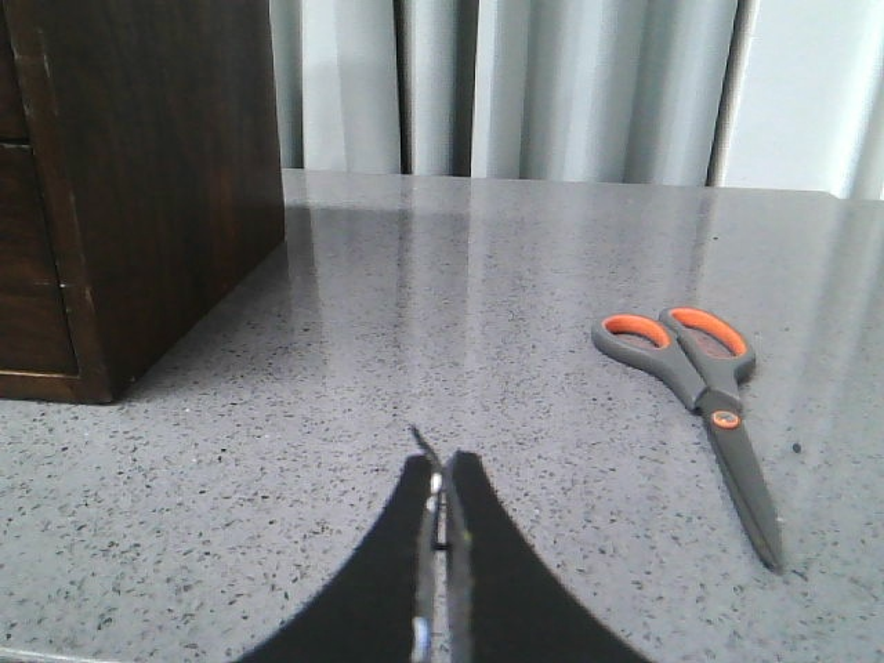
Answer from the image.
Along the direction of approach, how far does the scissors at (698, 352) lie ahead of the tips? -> 8.5 inches
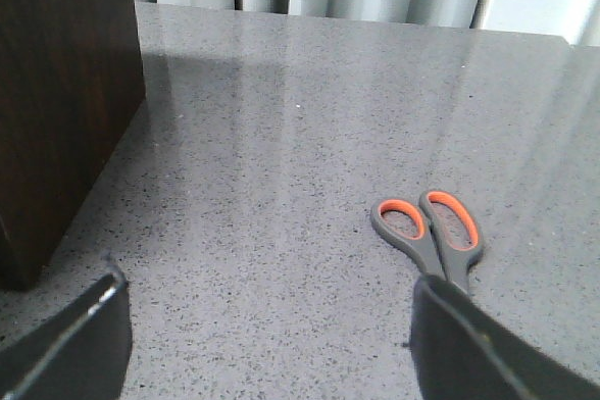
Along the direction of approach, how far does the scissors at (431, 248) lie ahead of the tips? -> 8.3 inches
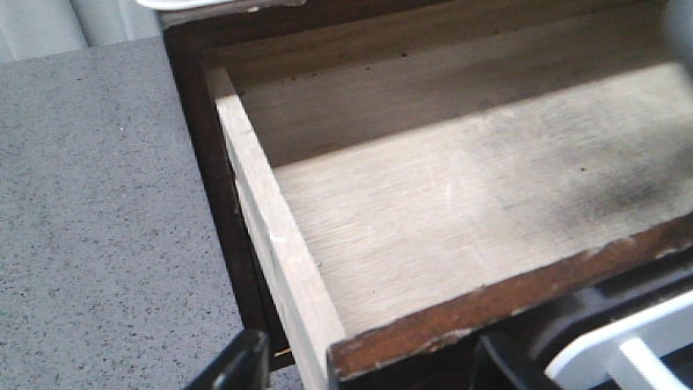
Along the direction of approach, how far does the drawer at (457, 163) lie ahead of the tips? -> 6.5 inches
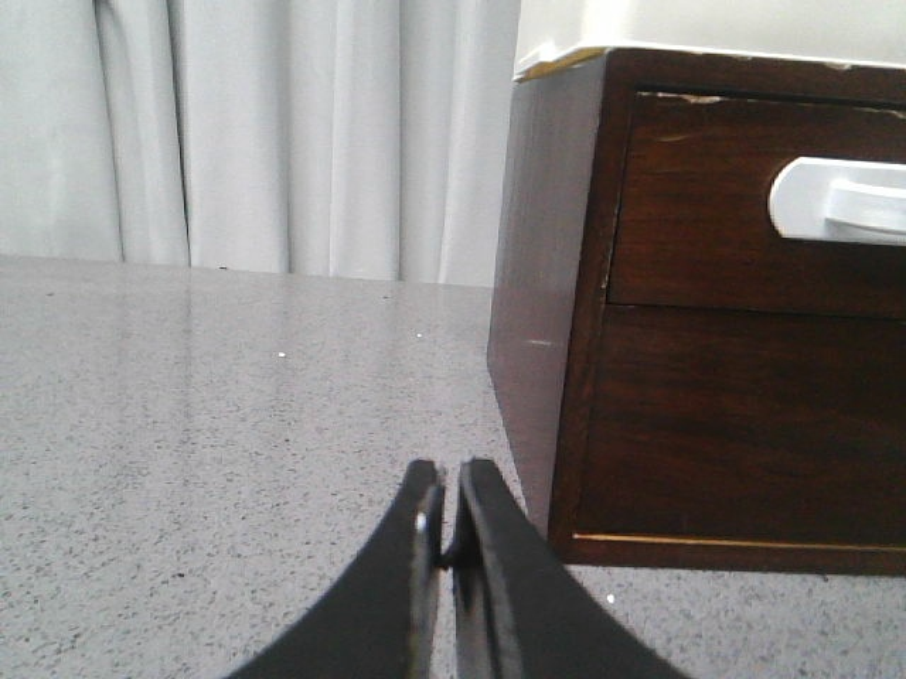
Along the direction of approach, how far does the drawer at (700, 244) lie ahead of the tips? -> 6.3 inches
